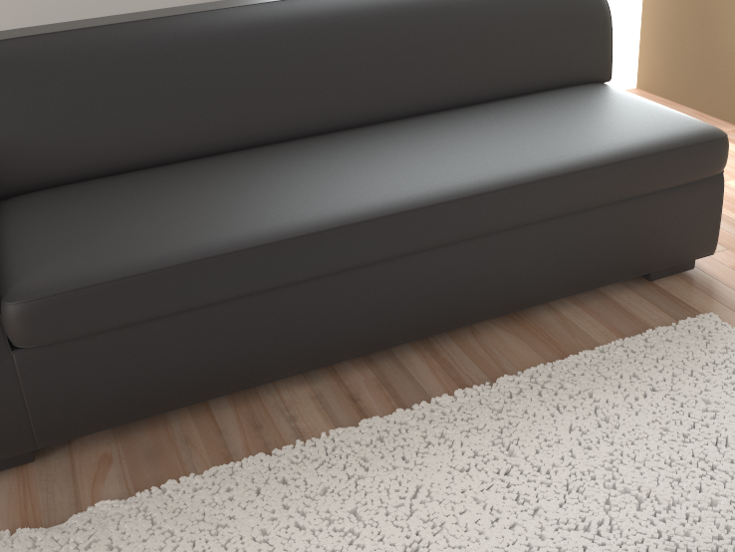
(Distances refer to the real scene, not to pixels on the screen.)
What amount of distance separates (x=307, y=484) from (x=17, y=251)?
856 mm

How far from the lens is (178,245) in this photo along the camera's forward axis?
6.58ft

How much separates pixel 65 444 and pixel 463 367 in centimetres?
102

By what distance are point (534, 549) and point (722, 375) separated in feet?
2.48

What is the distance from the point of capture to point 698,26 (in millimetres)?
3845

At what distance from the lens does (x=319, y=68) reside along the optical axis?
2573mm

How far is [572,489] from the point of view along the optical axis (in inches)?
74.2

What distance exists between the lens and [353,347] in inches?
90.1

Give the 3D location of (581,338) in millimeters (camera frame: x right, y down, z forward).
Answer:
(586, 169, 2431)

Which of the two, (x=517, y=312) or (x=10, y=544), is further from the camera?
(x=517, y=312)

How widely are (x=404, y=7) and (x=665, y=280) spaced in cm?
116

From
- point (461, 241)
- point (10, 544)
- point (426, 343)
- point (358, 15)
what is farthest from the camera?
point (358, 15)

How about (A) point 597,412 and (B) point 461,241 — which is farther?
(B) point 461,241

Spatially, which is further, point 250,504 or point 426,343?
point 426,343

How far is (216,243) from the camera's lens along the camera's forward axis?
202 cm

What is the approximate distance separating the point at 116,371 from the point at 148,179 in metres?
0.57

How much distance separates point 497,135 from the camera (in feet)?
8.21

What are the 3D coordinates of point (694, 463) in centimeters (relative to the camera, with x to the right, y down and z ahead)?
(70, 40, 193)

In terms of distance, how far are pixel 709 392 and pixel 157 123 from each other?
5.24ft

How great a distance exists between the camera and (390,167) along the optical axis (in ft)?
7.65

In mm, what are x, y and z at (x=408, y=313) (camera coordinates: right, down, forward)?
(108, 96, 2307)

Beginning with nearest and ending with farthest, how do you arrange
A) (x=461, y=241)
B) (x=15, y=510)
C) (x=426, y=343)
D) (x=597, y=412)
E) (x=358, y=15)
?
1. (x=15, y=510)
2. (x=597, y=412)
3. (x=461, y=241)
4. (x=426, y=343)
5. (x=358, y=15)

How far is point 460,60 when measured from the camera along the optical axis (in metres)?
2.72
